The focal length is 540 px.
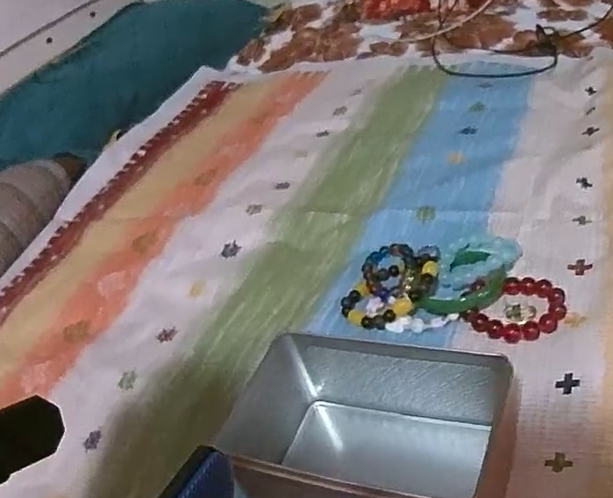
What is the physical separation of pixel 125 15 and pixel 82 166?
1.835ft

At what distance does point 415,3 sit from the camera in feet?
3.284

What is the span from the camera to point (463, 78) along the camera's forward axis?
724 mm

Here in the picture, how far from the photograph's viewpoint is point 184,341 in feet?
1.467

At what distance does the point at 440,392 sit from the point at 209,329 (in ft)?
0.731

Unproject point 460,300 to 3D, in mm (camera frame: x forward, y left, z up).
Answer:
(391, -115, -38)

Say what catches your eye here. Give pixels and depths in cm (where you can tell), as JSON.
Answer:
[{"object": "empty metal tin", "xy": [383, 436], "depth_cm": 31.8}, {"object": "red bead bracelet", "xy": [516, 309]}, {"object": "green bangle", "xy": [465, 302]}]

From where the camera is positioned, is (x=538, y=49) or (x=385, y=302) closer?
(x=385, y=302)

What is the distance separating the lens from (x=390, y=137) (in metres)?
0.637

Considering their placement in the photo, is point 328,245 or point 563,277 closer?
point 563,277

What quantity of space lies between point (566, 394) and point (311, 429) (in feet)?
0.542

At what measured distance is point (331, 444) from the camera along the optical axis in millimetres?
325

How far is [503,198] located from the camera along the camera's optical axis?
18.63 inches

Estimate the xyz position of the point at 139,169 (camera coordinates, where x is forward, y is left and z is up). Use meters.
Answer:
(0.803, 0.261, 0.123)

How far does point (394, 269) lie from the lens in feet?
1.456

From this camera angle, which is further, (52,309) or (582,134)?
(52,309)

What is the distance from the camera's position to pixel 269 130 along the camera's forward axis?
755mm

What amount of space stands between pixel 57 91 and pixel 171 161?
353 millimetres
